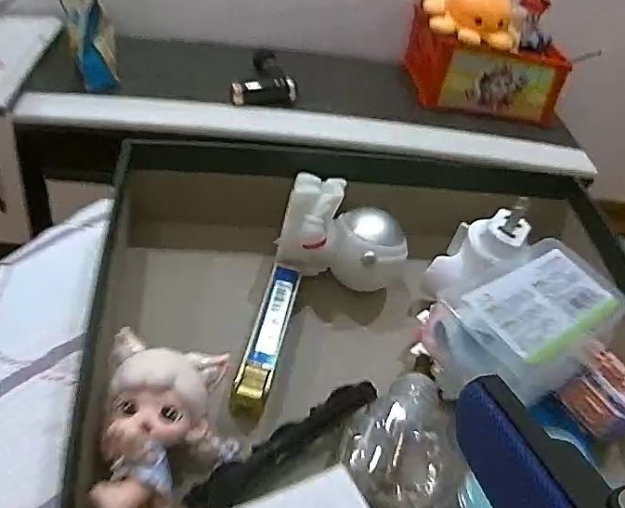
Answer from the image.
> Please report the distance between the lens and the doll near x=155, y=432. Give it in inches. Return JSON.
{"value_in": 7.6}
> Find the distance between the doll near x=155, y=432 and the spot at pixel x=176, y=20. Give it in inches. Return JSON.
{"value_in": 45.7}
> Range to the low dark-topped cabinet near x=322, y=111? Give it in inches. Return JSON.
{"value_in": 41.5}
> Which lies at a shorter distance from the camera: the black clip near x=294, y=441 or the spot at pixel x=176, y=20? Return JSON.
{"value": "black clip near x=294, y=441"}
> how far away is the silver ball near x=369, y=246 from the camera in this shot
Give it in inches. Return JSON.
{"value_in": 11.1}
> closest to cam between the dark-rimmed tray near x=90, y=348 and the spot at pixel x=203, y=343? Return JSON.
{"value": "dark-rimmed tray near x=90, y=348"}
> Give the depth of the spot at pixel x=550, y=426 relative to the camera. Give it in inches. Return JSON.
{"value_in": 9.8}
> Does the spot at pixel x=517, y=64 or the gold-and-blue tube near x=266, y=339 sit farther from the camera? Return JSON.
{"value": "spot at pixel x=517, y=64"}
